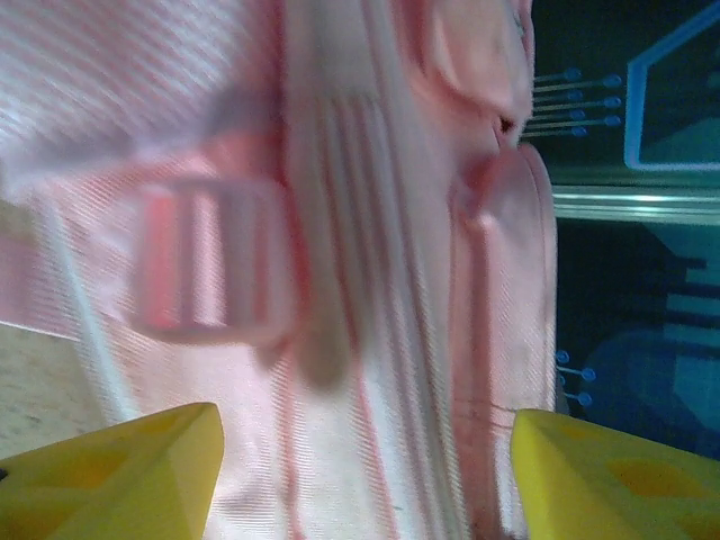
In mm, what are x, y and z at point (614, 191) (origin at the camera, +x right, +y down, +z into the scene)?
(398, -121, 678)

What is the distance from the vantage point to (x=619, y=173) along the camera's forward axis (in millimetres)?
643

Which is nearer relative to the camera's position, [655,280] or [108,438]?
[108,438]

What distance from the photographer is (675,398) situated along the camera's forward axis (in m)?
0.592

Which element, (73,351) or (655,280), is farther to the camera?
(655,280)

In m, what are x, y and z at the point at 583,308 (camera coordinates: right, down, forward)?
(0.349, 0.062, 0.681)

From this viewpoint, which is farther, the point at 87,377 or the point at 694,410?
the point at 694,410

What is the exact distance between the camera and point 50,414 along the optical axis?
152mm

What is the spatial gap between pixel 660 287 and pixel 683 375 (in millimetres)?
127

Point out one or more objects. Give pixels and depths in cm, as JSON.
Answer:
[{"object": "buckle", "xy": [214, 264], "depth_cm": 11.0}]

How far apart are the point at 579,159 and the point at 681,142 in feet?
0.402

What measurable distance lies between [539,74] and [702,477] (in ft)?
1.718

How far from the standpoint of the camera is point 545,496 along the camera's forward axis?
7.7cm

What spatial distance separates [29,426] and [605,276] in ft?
2.393

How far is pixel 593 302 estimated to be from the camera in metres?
0.678

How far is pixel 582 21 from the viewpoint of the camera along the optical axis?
1.365 feet

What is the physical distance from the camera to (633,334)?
2.094 ft

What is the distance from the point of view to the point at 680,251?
0.640 m
